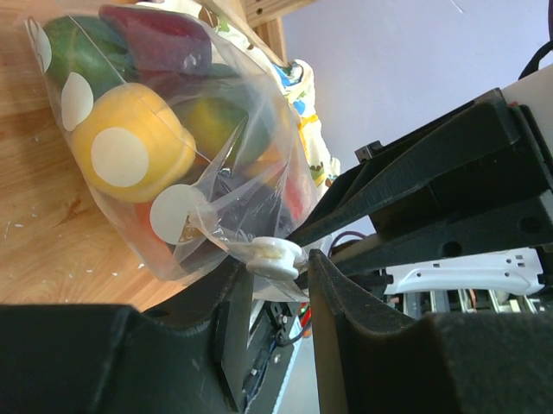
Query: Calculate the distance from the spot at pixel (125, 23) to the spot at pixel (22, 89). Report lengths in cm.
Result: Around 8.6 cm.
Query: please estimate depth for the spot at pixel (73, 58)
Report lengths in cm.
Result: I'd say 18.0 cm.
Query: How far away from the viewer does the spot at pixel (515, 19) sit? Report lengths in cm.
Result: 56.1 cm, roughly.
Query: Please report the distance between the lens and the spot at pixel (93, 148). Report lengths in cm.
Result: I'd say 17.8 cm.
